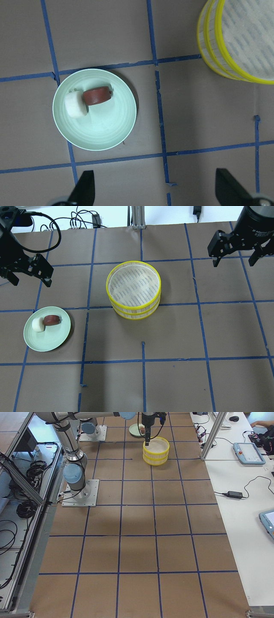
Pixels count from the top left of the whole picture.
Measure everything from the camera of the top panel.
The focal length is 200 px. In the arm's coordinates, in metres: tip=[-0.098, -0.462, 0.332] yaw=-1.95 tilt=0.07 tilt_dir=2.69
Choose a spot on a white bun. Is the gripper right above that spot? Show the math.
White bun: at (75, 105)
Where the gripper would land: (143, 103)
Error right in the picture: about -0.157 m
Error up in the picture: about 0.004 m
Picture right, in the arm's axes = (cos(yaw), sin(yaw)) = (cos(-1.95), sin(-1.95)) = (-0.370, -0.929)
Picture up, in the arm's axes = (-sin(yaw), cos(yaw)) = (0.929, -0.370)
Move = error right * picture right + error up * picture up = -0.157 * (-0.370, -0.929) + 0.004 * (0.929, -0.370) = (0.062, 0.144) m
Target = tip + move = (-0.098, -0.462) + (0.062, 0.144) = (-0.036, -0.318) m
Distance to move = sqrt(0.062^2 + 0.144^2) = 0.157 m
Lined up (within 0.02 m)? 0.157 >= 0.02, so no
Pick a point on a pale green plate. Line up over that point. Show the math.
Pale green plate: at (104, 131)
Where the gripper would land: (143, 103)
Error right in the picture: about -0.100 m
Error up in the picture: about -0.071 m
Picture right, in the arm's axes = (cos(yaw), sin(yaw)) = (cos(-1.95), sin(-1.95)) = (-0.370, -0.929)
Picture up, in the arm's axes = (-sin(yaw), cos(yaw)) = (0.929, -0.370)
Move = error right * picture right + error up * picture up = -0.100 * (-0.370, -0.929) + (-0.071) * (0.929, -0.370) = (-0.029, 0.119) m
Target = tip + move = (-0.098, -0.462) + (-0.029, 0.119) = (-0.127, -0.343) m
Distance to move = sqrt((-0.029)^2 + 0.119^2) = 0.122 m
Lined up before the move (within 0.02 m)? 0.122 >= 0.02, so no
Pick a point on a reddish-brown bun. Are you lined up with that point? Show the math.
Reddish-brown bun: at (96, 95)
Where the gripper would land: (143, 103)
Error right in the picture: about -0.106 m
Error up in the picture: about 0.027 m
Picture right, in the arm's axes = (cos(yaw), sin(yaw)) = (cos(-1.95), sin(-1.95)) = (-0.370, -0.929)
Picture up, in the arm's axes = (-sin(yaw), cos(yaw)) = (0.929, -0.370)
Move = error right * picture right + error up * picture up = -0.106 * (-0.370, -0.929) + 0.027 * (0.929, -0.370) = (0.064, 0.088) m
Target = tip + move = (-0.098, -0.462) + (0.064, 0.088) = (-0.034, -0.374) m
Distance to move = sqrt(0.064^2 + 0.088^2) = 0.109 m
Lined up (within 0.02 m)? 0.109 >= 0.02, so no
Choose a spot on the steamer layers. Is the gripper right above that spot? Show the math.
Steamer layers: at (212, 51)
Where the gripper would land: (143, 103)
Error right in the picture: about 0.136 m
Error up in the picture: about 0.118 m
Picture right, in the arm's axes = (cos(yaw), sin(yaw)) = (cos(-1.95), sin(-1.95)) = (-0.370, -0.929)
Picture up, in the arm's axes = (-sin(yaw), cos(yaw)) = (0.929, -0.370)
Move = error right * picture right + error up * picture up = 0.136 * (-0.370, -0.929) + 0.118 * (0.929, -0.370) = (0.059, -0.170) m
Target = tip + move = (-0.098, -0.462) + (0.059, -0.170) = (-0.039, -0.632) m
Distance to move = sqrt(0.059^2 + (-0.170)^2) = 0.180 m
Lined up (within 0.02 m)? 0.180 >= 0.02, so no
